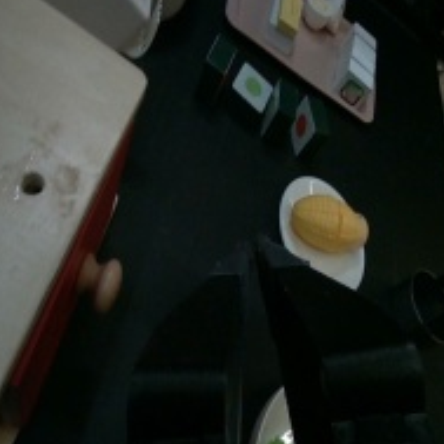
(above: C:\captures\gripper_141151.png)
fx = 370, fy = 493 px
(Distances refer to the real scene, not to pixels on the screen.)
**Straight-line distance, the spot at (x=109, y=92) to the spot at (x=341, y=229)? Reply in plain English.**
A string stretched from the spot at (x=109, y=92) to the spot at (x=341, y=229) would measure 222mm.

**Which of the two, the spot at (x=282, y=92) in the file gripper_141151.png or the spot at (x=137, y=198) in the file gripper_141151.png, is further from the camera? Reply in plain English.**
Checking the spot at (x=282, y=92) in the file gripper_141151.png against the spot at (x=137, y=198) in the file gripper_141151.png, the farther from the camera turns out to be the spot at (x=282, y=92) in the file gripper_141151.png.

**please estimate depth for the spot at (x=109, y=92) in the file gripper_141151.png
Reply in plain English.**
The camera sees the spot at (x=109, y=92) in the file gripper_141151.png at a depth of 190mm.

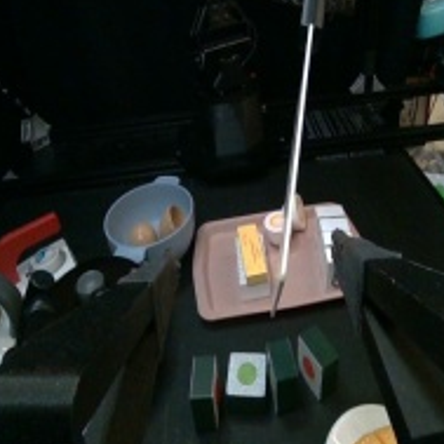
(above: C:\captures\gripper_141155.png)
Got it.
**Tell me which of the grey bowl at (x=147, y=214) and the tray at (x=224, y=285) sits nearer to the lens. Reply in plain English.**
The grey bowl at (x=147, y=214) and the tray at (x=224, y=285) differ in depth, and the closer of them is the tray.

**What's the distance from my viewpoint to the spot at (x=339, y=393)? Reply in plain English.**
Seen from the camera, the spot at (x=339, y=393) lies at a depth of 365mm.

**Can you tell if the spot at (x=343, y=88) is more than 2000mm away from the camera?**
no

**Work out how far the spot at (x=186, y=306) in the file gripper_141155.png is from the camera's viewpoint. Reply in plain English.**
The distance between the lens and the spot at (x=186, y=306) in the file gripper_141155.png is 465mm.

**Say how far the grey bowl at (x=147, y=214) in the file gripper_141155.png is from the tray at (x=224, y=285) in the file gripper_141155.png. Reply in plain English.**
The segment joining the grey bowl at (x=147, y=214) in the file gripper_141155.png and the tray at (x=224, y=285) in the file gripper_141155.png has a length of 168mm.

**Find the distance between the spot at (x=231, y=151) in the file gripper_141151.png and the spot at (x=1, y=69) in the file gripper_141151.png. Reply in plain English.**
Going straight from the spot at (x=231, y=151) in the file gripper_141151.png to the spot at (x=1, y=69) in the file gripper_141151.png covers 224mm.

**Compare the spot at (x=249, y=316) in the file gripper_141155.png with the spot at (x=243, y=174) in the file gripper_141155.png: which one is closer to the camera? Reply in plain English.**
Of the spot at (x=243, y=174) in the file gripper_141155.png and the spot at (x=249, y=316) in the file gripper_141155.png, the one nearer the lens is the spot at (x=249, y=316) in the file gripper_141155.png.

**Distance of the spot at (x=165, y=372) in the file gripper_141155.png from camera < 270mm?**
no

